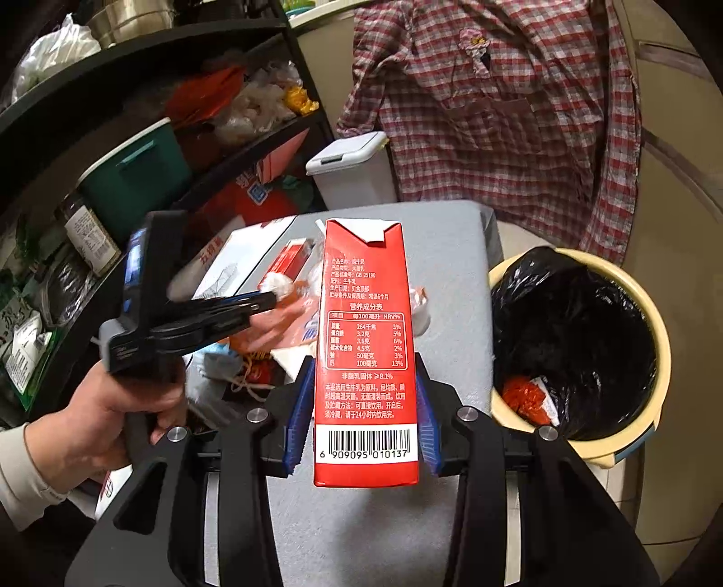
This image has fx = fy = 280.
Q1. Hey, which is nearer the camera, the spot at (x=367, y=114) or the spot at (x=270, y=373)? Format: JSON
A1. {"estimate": "spot at (x=270, y=373)"}

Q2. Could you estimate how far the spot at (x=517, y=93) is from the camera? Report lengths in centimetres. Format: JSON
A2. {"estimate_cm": 44.1}

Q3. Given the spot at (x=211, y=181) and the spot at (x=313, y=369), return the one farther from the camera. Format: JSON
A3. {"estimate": "spot at (x=211, y=181)"}

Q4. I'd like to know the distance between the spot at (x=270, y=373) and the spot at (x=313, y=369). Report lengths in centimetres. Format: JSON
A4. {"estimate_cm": 19.6}

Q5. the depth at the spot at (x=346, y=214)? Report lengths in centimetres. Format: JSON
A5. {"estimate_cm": 48.3}

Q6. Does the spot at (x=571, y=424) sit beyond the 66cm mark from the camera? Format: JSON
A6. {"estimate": false}

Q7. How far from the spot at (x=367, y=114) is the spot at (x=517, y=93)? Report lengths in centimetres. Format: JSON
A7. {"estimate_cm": 45.9}

